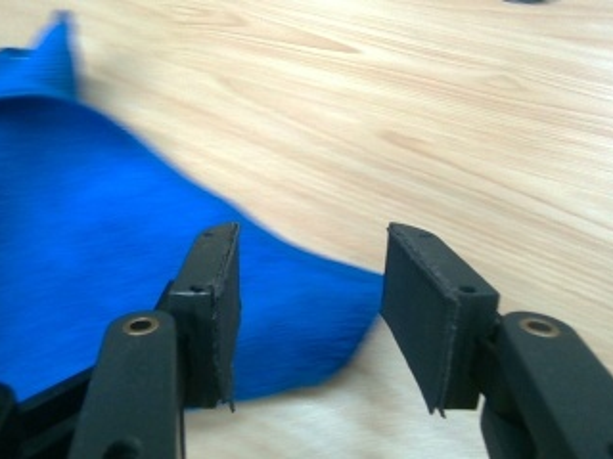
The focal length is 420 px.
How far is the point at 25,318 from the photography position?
0.146 m

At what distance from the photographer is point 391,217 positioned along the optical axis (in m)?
0.167

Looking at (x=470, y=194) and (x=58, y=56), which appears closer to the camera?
(x=470, y=194)

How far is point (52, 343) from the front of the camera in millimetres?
135

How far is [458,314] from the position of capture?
71 millimetres

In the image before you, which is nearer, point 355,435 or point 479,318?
point 479,318

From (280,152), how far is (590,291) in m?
0.128

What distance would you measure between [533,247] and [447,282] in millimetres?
102

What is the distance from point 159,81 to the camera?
216 millimetres

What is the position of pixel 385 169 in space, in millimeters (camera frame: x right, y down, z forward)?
(34, -26, 180)

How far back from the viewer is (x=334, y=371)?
0.440 ft

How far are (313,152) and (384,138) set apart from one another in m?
0.033

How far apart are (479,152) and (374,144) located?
4.5cm

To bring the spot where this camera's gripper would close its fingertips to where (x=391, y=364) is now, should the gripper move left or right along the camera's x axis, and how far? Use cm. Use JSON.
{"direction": "right", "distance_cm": 2.6}

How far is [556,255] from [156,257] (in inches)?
5.81

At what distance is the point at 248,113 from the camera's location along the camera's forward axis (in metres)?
0.201

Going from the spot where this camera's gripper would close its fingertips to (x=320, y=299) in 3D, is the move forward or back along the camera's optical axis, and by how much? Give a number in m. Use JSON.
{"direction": "forward", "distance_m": 0.030}

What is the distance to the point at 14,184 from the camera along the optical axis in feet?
0.557

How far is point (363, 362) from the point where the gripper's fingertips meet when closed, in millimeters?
47

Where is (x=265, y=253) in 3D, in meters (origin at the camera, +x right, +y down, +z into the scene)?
(-0.016, 0.009, 0.156)

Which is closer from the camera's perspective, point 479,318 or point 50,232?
point 479,318

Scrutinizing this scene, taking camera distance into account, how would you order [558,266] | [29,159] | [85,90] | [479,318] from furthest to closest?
[85,90]
[29,159]
[558,266]
[479,318]

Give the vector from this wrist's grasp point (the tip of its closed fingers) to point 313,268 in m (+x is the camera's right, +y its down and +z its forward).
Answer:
(0.002, 0.008, 0.039)

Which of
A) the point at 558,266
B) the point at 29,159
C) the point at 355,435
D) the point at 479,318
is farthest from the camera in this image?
the point at 29,159

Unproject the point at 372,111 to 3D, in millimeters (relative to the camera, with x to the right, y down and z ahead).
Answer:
(31, -56, 200)

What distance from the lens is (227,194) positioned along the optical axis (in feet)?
0.571
